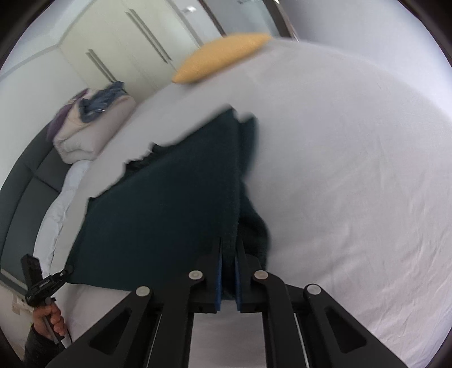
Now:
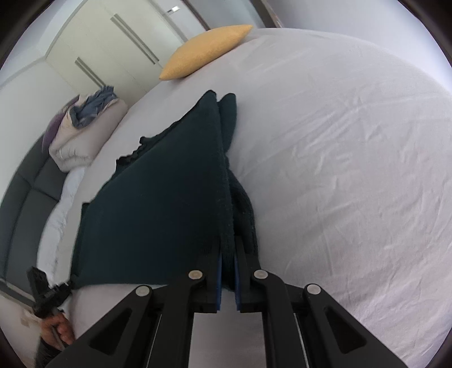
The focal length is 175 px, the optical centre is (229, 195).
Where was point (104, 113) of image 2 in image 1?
[112, 109]
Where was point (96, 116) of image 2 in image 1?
[104, 110]
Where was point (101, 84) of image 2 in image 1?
[111, 79]
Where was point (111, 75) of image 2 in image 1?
[122, 70]
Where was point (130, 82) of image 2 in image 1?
[141, 79]
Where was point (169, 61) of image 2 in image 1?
[183, 65]
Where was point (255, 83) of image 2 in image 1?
[273, 103]
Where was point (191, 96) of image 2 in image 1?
[204, 105]
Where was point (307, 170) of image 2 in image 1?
[323, 211]
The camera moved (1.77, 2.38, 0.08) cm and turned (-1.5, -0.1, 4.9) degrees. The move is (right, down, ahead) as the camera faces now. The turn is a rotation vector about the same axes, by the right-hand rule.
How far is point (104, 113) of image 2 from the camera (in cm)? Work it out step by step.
In image 1: (112, 109)
Lens distortion: too large to triangulate
Estimated depth: about 103.5 cm
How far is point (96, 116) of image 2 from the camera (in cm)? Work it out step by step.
In image 1: (104, 110)
Lens distortion: too large to triangulate
Estimated depth: about 93.8 cm
